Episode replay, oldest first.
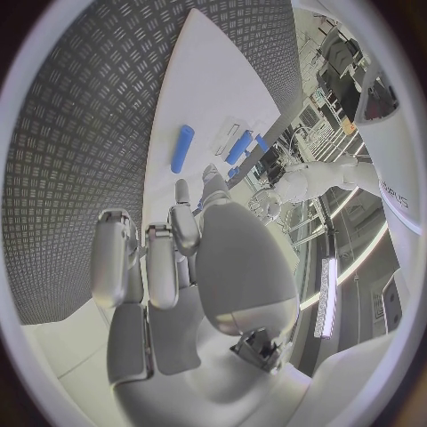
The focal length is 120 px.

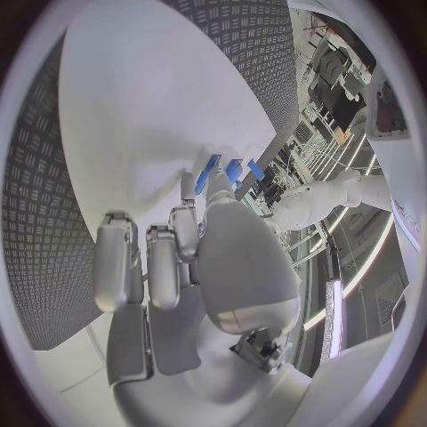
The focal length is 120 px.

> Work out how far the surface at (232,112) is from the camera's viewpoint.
By my estimate, the surface at (232,112) is 10.8 cm from the camera.
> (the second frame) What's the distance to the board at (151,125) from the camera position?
The photo places the board at (151,125) at a depth of 6.3 cm.
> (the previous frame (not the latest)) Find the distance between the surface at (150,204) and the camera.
The surface at (150,204) lies at roughly 18.8 cm from the camera.
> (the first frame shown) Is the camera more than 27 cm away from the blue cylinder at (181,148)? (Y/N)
N.
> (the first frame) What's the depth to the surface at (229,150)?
Seen from the camera, the surface at (229,150) lies at a depth of 21.0 cm.
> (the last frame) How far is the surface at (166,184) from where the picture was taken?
The distance from the camera to the surface at (166,184) is 11.6 cm.
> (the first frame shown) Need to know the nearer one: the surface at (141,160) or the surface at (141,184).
Comparing the surface at (141,160) and the surface at (141,184), the smaller distance from the camera belongs to the surface at (141,160).
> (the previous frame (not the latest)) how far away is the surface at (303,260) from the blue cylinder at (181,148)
The real-world distance between the blue cylinder at (181,148) and the surface at (303,260) is approximately 259.1 cm.
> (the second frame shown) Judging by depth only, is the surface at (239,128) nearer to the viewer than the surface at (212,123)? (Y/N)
N.
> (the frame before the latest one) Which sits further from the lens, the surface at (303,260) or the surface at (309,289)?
Comparing how far the surface at (309,289) and the surface at (303,260) are from the camera, the farther is the surface at (303,260).
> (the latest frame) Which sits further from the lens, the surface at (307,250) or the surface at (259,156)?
Checking the surface at (259,156) against the surface at (307,250), the farther from the camera turns out to be the surface at (307,250).
